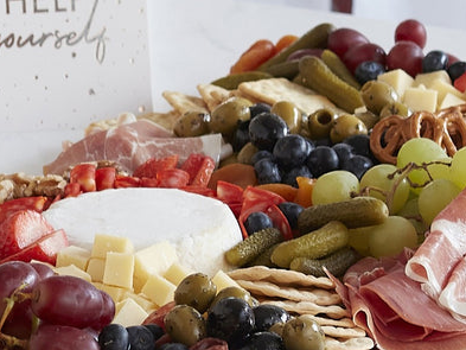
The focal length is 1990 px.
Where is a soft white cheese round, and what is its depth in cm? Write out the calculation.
Pixel: (153, 223)
Edge pixels: (49, 209), (241, 235)
Size in pixels = √((241 - 49)² + (235 - 209)²) = 194 px
Physical size ≈ 8.9 cm
Distance = focal length × physical size / size in pixels = 1990 × 8.9 / 194 = 91.3 cm
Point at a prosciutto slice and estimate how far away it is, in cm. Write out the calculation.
Pixel: (133, 147)
Edge pixels: (43, 169), (221, 138)
Size in pixels = √((221 - 43)² + (169 - 138)²) = 181 px
Physical size ≈ 9.2 cm
Distance = focal length × physical size / size in pixels = 1990 × 9.2 / 181 = 101.1 cm
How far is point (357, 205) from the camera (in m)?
0.902
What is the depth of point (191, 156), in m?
1.007
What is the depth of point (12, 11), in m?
1.085
